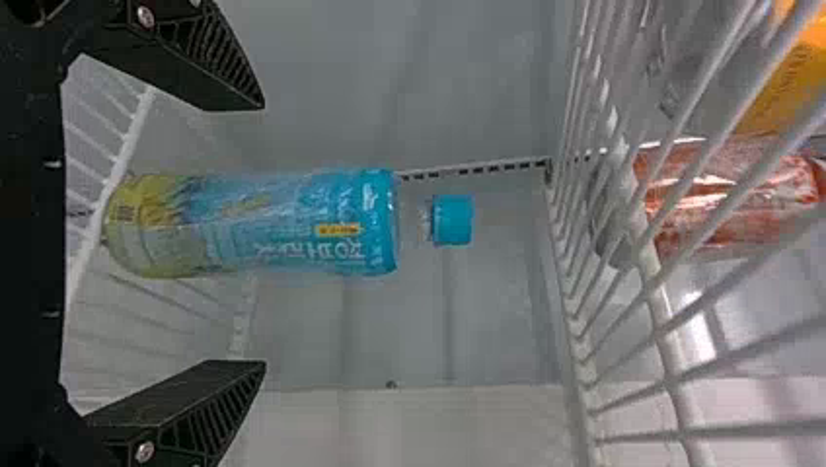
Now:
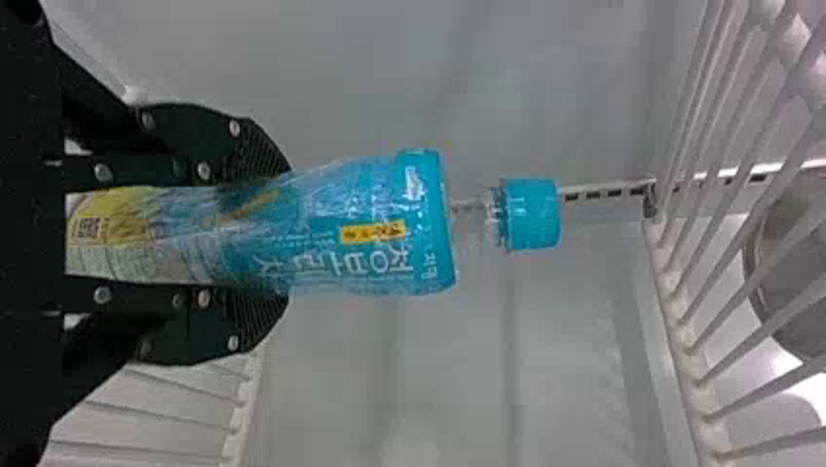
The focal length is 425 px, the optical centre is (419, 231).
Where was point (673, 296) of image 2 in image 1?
[557, 239]
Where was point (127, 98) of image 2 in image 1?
[154, 86]
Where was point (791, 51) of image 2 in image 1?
[594, 87]
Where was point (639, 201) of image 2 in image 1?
[541, 171]
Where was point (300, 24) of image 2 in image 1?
[294, 38]
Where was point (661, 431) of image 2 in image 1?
[547, 332]
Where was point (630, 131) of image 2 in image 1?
[531, 121]
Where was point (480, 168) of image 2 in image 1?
[424, 145]
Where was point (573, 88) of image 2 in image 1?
[490, 90]
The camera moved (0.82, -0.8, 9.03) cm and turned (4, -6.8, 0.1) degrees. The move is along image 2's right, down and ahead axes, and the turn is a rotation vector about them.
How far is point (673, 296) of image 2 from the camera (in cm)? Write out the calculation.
In image 1: (557, 239)
Lens distortion: small
Corrected for the turn = (557, 239) rotated by (-4, 6.8, -0.1) degrees = (616, 270)
Parallax in x = 616 - 673 = -57 px
Pixels from centre = 616 - 419 = 197 px
Depth = (focal length · move right - pixels from centre · move ahead) / parallax = (425 · 0.82 - 197 · 9.03) / (-57) = (348.5 - 1778.91) / (-57) = -1430.41 / (-57) = 25.1 cm
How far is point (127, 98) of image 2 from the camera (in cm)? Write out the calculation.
In image 1: (154, 86)
Lens distortion: small
Corrected for the turn = (154, 86) rotated by (-4, 6.8, -0.1) degrees = (224, 127)
Parallax in x = 224 - 127 = 97 px
Pixels from centre = 224 - 419 = -195 px
Depth = (focal length · move right - pixels from centre · move ahead) / parallax = (425 · 0.82 - (-195) · 9.03) / 97 = (348.5 - (-1760.85)) / 97 = 2109.35 / 97 = 21.7 cm
